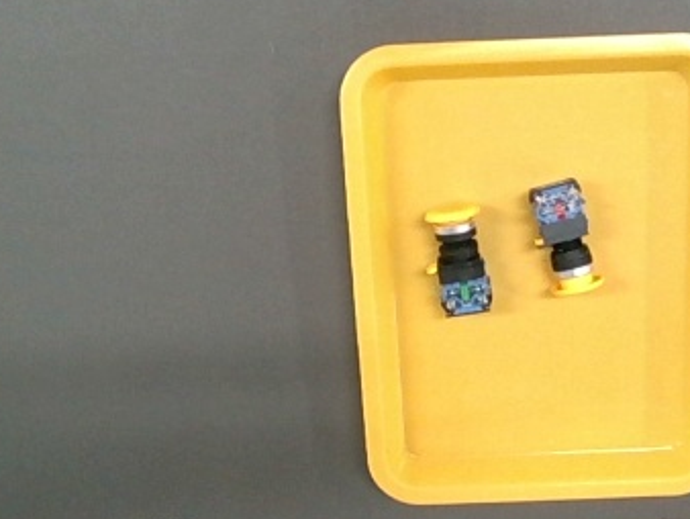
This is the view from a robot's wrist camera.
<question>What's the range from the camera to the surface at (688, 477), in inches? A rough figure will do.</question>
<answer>roughly 22 inches</answer>
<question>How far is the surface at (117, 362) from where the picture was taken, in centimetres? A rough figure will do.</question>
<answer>roughly 64 centimetres</answer>
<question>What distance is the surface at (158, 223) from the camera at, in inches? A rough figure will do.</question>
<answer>roughly 24 inches</answer>
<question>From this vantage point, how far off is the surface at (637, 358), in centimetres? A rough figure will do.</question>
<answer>roughly 57 centimetres</answer>
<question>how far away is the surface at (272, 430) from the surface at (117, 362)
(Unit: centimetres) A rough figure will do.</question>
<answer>roughly 13 centimetres</answer>
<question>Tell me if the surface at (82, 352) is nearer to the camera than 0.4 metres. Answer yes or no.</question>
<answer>no</answer>
